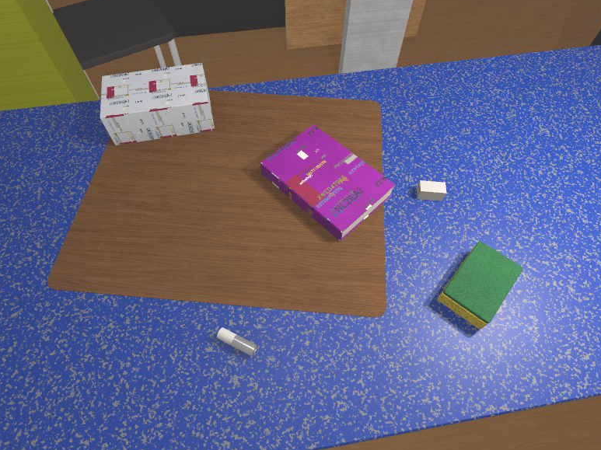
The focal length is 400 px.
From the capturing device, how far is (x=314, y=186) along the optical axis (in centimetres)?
58.7

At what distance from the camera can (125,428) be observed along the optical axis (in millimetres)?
443

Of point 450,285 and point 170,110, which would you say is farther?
point 170,110

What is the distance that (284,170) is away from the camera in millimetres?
601

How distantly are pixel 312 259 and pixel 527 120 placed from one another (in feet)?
1.534

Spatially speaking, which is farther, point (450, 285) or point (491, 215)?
point (491, 215)

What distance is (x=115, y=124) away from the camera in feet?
2.043

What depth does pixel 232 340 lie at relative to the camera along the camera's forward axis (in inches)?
18.96

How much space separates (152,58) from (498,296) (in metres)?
2.288

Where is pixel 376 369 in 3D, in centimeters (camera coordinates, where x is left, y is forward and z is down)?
(-9.2, 47.9, 17.5)

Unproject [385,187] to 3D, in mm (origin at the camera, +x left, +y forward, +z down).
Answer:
(-125, 587, -55)

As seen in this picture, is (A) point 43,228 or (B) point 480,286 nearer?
(B) point 480,286

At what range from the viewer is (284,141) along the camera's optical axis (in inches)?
26.26

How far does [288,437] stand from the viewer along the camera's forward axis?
44.1 centimetres

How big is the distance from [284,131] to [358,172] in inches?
6.32

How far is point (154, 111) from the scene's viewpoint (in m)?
0.618

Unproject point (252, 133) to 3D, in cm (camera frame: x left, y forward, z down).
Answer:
(8.2, 67.6, -15.6)

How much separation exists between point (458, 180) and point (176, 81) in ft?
1.574

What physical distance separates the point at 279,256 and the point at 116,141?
13.44 inches

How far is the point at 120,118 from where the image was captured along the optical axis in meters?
0.615

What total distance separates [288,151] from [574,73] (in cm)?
58.8
